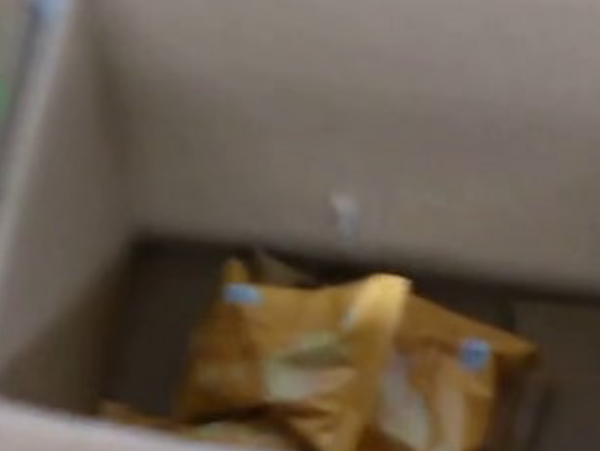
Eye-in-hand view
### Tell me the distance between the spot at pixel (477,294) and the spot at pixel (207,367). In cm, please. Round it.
Roughly 13 centimeters

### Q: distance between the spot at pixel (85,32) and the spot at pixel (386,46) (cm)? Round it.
Roughly 11 centimeters

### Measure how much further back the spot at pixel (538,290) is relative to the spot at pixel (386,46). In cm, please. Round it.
Roughly 13 centimeters

